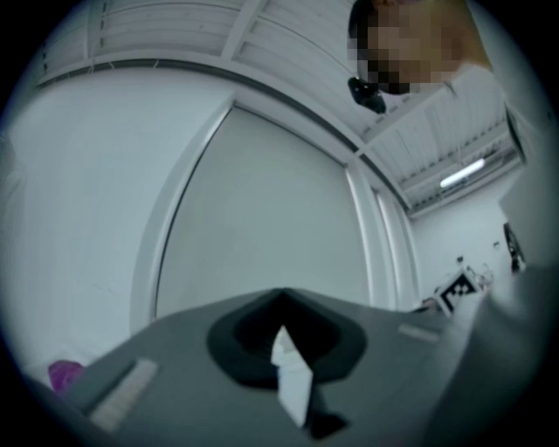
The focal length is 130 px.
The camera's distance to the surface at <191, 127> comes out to 47.0 cm.
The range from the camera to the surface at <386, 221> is 181.1 cm.
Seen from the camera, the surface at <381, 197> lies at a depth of 195.4 cm.
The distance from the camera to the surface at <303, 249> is 73.1 cm.
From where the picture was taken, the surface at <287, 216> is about 75.7 cm away.
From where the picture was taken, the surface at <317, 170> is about 114.2 cm away.
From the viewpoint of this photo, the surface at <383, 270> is 97.9 cm away.
